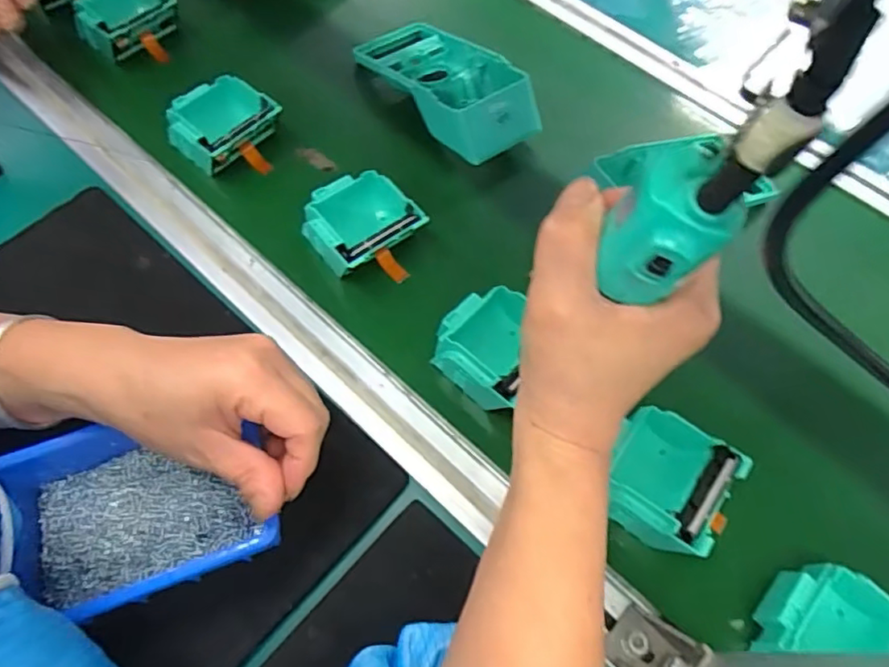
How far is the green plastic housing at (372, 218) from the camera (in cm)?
46.8
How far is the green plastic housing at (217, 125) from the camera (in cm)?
50.4
